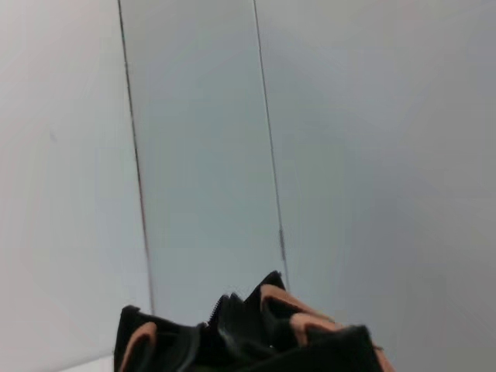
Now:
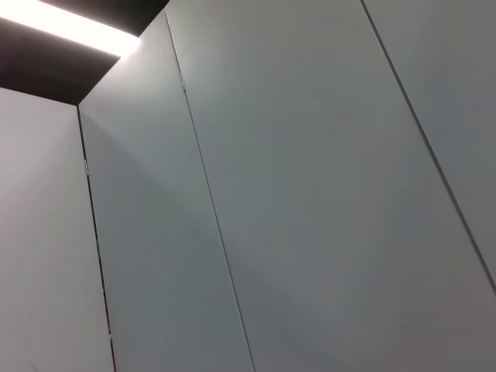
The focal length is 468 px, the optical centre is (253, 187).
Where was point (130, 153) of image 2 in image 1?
out of view
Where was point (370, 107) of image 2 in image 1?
out of view
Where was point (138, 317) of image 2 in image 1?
[159, 96]
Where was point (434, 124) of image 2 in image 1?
out of view
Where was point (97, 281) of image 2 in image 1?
[118, 54]
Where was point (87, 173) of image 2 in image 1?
out of view
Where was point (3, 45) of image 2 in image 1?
out of view
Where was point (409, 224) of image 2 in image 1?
out of view
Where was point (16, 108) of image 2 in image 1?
out of view
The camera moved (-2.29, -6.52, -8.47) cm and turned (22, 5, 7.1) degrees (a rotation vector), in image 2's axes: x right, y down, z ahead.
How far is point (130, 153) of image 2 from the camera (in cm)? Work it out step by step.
Same point in image 1: out of view, so can't triangulate
Depth by eye ≈ 101.8 cm
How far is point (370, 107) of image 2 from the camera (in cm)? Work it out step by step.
Same point in image 1: out of view, so can't triangulate
Depth by eye ≈ 60.0 cm
